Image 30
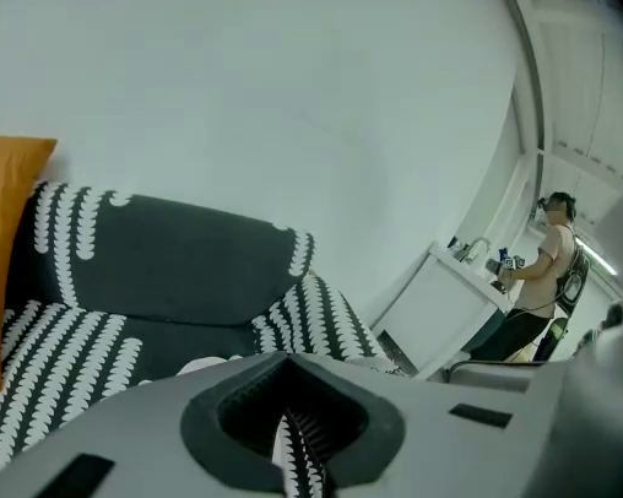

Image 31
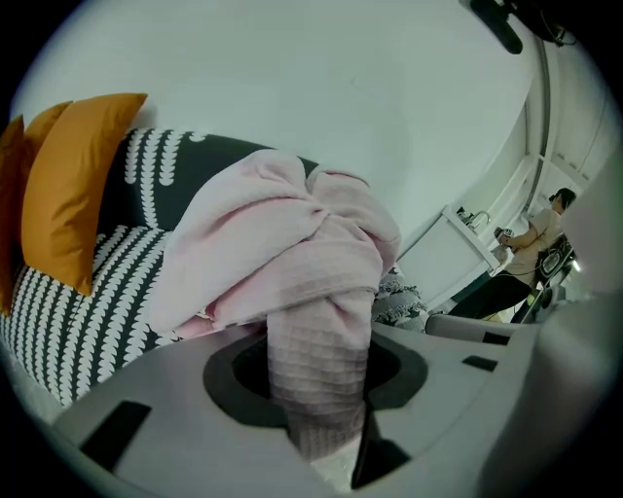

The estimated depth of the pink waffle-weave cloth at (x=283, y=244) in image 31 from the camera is 8.4 cm.
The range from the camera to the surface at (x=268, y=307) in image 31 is 7.7 cm.
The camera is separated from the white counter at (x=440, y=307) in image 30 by 90.3 cm.
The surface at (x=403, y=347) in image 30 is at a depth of 99.7 cm.
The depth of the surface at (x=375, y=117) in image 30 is 47.4 cm.
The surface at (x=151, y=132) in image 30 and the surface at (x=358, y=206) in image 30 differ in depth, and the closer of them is the surface at (x=151, y=132) in image 30.
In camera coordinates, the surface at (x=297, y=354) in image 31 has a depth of 6.9 cm.
